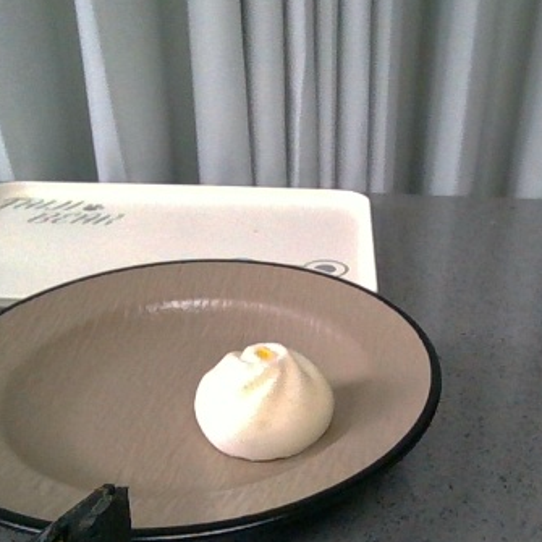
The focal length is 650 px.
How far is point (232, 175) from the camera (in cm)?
69.6
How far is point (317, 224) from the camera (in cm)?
60.4
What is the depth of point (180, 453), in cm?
27.0
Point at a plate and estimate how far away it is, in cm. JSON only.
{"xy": [50, 402], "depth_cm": 29.6}
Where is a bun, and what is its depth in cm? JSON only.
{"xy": [266, 402], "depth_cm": 25.4}
